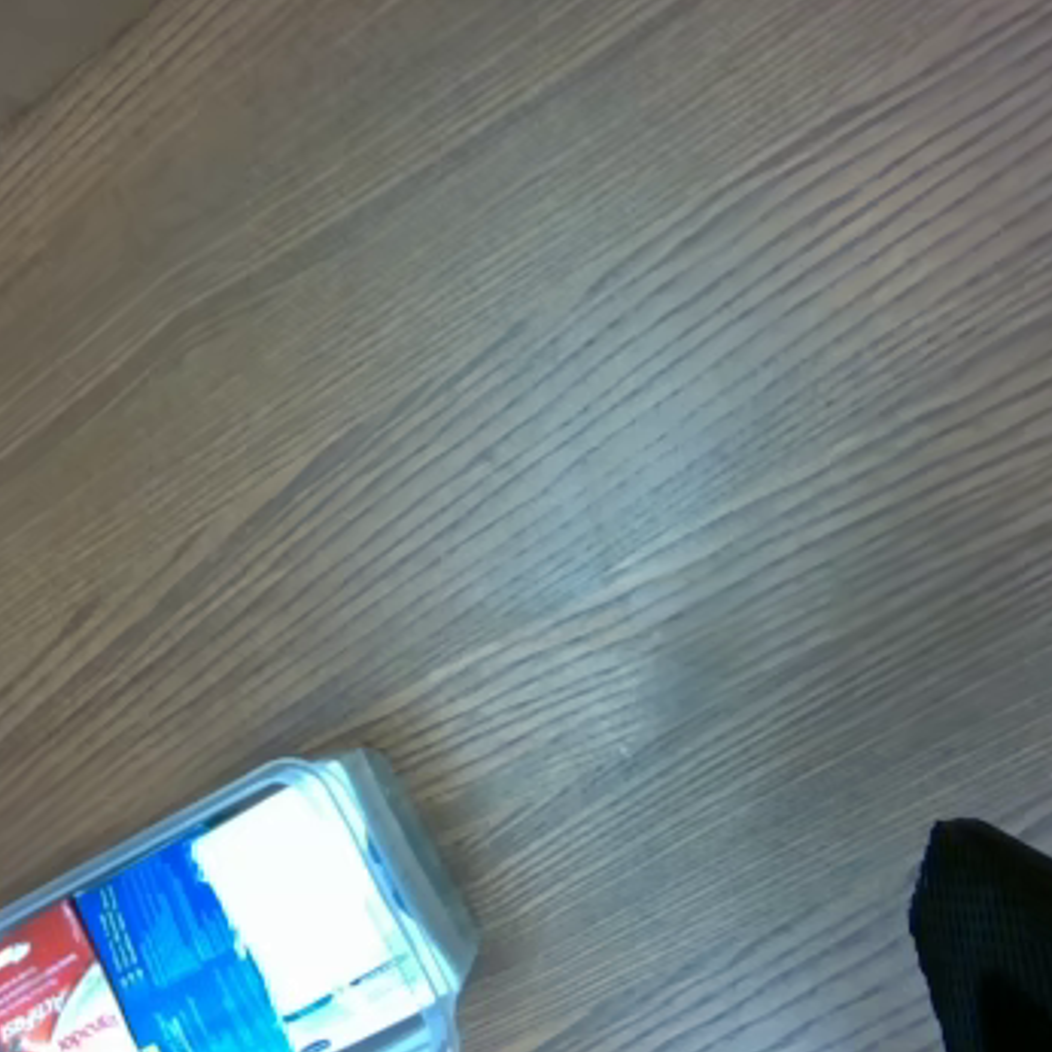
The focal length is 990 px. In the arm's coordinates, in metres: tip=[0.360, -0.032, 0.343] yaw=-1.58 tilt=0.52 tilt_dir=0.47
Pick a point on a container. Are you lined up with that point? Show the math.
Container: pixel (253, 941)
Going straight down, the gripper lands at: (640, 613)
Gap right in the picture ~ -0.165 m
Gap up in the picture ~ -0.146 m
Picture right, in the arm's axes = (cos(yaw), sin(yaw)) = (cos(-1.58), sin(-1.58)) = (-0.009, -1.000)
Picture up, in the arm's axes = (-sin(yaw), cos(yaw)) = (1.000, -0.009)
Move = gap right * picture right + gap up * picture up = -0.165 * (-0.009, -1.000) + (-0.146) * (1.000, -0.009) = (-0.145, 0.166) m
New position = tip + move = (0.360, -0.032) + (-0.145, 0.166) = (0.215, 0.134) m
Distance to move = sqrt((-0.145)**2 + 0.166**2) = 0.220 m
Lined up (within 0.02 m)? 0.220 >= 0.02, so no
